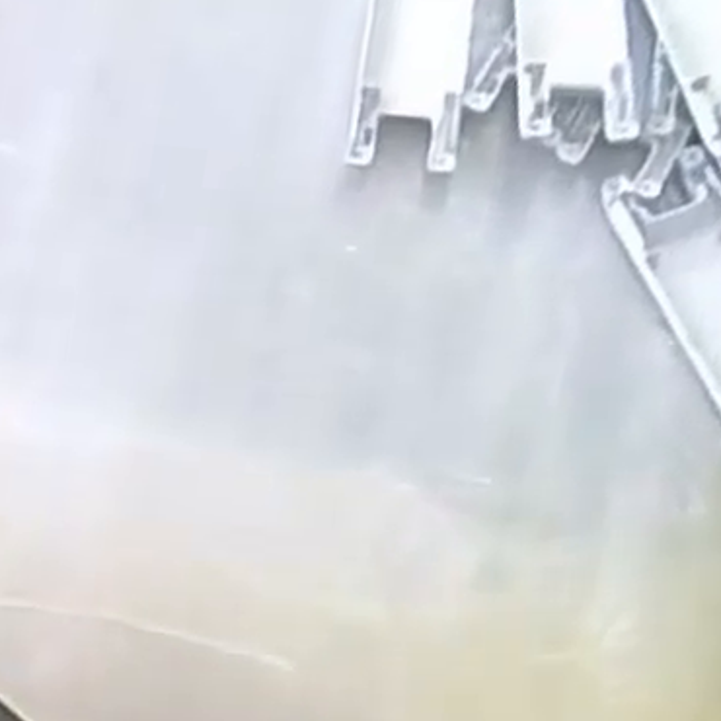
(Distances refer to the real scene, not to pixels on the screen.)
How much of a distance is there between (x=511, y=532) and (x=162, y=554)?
0.116 m

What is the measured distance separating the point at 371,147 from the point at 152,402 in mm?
129

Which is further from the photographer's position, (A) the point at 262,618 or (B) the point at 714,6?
(B) the point at 714,6

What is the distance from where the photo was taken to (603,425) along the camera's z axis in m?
0.495

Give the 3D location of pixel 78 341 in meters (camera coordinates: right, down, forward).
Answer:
(-0.098, -0.007, 0.492)

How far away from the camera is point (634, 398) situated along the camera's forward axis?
0.500 m

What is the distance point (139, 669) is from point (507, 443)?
0.479ft

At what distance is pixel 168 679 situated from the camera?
456 millimetres

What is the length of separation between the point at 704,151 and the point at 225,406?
0.195m

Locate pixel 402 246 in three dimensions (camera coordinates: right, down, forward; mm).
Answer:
(15, -41, 522)

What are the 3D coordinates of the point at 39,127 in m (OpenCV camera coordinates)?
(-0.120, -0.087, 0.532)

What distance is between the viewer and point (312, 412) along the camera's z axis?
0.489m

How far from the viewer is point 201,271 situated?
508mm

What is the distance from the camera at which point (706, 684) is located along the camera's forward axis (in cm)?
45.8

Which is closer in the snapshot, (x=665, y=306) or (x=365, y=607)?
(x=365, y=607)

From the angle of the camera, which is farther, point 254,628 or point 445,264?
point 445,264

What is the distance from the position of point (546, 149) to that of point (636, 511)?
0.138m

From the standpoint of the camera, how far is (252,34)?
1.806 ft

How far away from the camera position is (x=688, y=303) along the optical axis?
517mm

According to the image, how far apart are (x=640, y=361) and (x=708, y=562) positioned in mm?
75

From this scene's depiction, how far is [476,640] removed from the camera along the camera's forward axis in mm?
464
